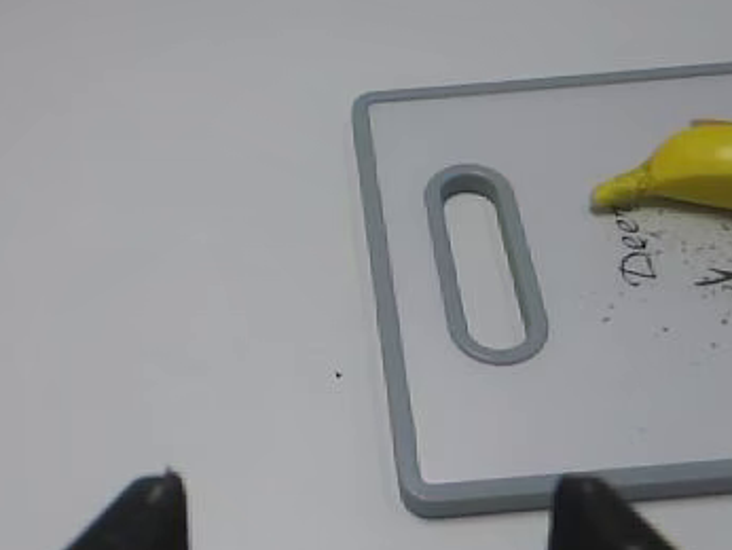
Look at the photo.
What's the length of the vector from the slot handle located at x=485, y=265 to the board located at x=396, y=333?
5.2 centimetres
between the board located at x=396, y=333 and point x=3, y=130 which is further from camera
point x=3, y=130
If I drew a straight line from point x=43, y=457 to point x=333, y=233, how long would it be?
15.5 centimetres
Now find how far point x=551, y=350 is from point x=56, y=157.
25.6 centimetres
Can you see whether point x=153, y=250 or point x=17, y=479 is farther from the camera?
point x=153, y=250
